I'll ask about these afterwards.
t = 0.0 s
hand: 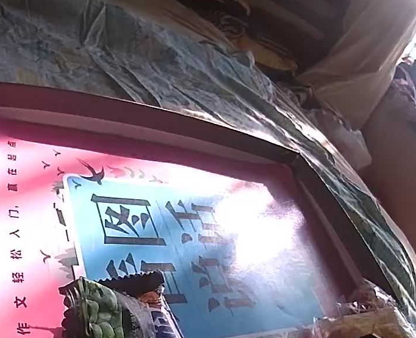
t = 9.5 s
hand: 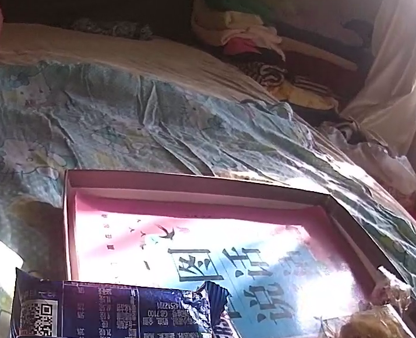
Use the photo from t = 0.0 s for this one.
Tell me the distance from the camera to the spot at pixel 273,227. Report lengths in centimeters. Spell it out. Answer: twenty-seven centimetres
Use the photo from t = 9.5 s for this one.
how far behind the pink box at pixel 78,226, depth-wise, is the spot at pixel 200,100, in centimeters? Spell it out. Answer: thirty-nine centimetres
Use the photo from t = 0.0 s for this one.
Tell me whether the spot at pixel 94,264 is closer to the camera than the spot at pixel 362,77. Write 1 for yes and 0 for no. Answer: 1
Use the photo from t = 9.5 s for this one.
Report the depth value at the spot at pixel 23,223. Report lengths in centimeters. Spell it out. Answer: twenty-five centimetres
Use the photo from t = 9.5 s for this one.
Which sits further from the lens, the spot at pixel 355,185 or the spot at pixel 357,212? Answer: the spot at pixel 355,185
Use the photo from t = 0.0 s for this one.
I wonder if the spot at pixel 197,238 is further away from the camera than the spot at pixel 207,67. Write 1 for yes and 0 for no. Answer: 0
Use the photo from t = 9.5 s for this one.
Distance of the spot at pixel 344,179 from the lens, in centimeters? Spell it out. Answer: sixty-one centimetres
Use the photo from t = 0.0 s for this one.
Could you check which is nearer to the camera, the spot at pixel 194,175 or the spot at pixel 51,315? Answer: the spot at pixel 51,315
